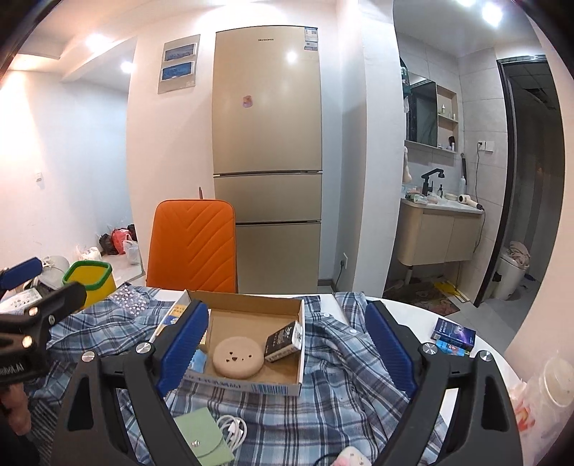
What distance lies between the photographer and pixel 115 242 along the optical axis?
2232 millimetres

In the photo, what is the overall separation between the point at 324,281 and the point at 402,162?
1119mm

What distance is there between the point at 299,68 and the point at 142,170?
1.349 m

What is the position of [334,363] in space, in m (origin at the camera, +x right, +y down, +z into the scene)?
(0.072, 0.186, 0.295)

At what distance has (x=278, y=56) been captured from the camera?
770mm

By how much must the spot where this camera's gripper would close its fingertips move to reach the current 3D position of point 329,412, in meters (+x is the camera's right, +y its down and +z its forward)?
(0.055, 0.186, 0.092)

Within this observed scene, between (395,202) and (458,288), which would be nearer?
(395,202)

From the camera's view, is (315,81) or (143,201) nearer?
(315,81)

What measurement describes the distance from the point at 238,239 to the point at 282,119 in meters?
0.621

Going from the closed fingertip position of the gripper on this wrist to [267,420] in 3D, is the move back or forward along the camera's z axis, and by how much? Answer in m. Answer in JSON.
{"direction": "forward", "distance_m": 0.075}

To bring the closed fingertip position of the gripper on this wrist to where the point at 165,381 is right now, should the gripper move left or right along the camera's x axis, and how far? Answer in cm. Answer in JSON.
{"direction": "left", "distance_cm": 4.4}

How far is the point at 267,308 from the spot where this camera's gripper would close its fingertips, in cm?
29.6

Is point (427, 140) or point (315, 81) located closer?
point (315, 81)

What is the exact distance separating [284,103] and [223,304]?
0.891 meters

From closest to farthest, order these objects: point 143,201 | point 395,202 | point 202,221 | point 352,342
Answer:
point 352,342 < point 202,221 < point 395,202 < point 143,201

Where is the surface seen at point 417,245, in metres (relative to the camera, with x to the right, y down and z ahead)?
(0.827, 0.025, 1.223)

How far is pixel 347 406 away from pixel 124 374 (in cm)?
28.3

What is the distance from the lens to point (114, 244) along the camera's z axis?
2.259 m

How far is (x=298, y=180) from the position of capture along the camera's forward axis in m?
1.001

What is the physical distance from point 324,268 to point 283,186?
3.066 ft

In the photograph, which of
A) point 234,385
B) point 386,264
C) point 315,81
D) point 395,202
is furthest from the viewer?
point 386,264

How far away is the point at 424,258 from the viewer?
1271 mm

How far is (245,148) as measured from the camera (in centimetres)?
93.5

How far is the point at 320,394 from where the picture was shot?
24.9 centimetres

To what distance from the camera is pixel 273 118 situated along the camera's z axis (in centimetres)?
89.0

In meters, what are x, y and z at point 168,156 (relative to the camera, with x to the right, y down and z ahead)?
(-0.875, -0.634, 1.372)

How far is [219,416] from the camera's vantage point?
212 millimetres
